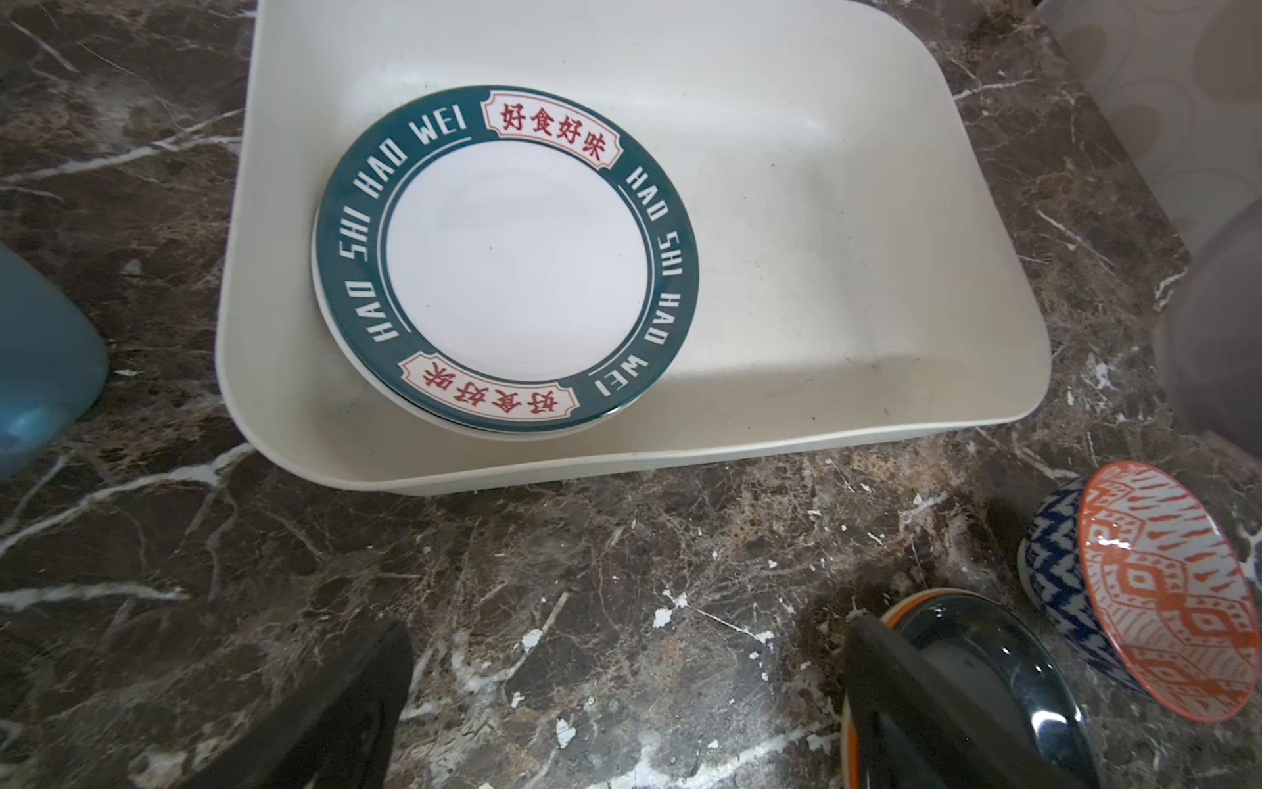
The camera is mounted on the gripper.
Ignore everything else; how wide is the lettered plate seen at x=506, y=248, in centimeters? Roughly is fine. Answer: That'd be about 18 centimeters.
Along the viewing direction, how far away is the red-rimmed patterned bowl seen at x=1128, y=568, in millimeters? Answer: 271 millimeters or so.
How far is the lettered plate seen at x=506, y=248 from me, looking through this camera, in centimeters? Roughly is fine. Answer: Roughly 23 centimeters from the viewpoint.
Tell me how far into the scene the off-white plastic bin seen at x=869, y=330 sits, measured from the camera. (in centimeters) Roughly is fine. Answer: About 30 centimeters.
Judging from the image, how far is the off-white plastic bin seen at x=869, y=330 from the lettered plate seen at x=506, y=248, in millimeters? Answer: Approximately 241 millimeters.
